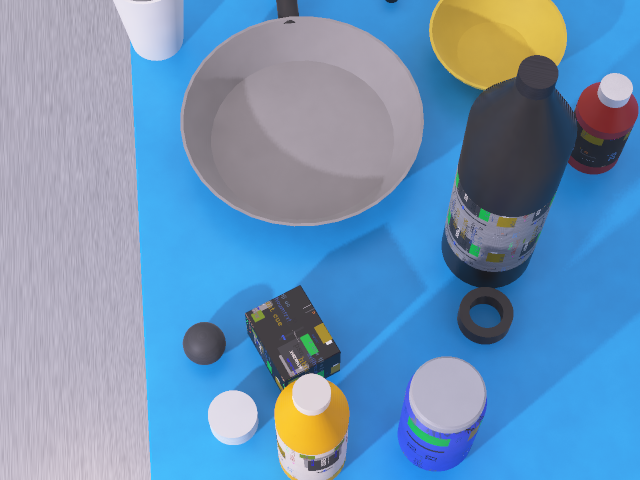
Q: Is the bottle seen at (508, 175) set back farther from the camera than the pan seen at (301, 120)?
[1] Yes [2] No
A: [2] No
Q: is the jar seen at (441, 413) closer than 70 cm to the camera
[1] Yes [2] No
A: [2] No
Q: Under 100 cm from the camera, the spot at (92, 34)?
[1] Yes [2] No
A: [2] No
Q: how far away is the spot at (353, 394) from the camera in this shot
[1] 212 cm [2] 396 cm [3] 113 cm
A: [3] 113 cm
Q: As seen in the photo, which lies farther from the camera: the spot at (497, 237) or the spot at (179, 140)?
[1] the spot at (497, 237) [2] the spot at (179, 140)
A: [2] the spot at (179, 140)
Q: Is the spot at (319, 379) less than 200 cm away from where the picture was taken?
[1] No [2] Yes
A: [2] Yes
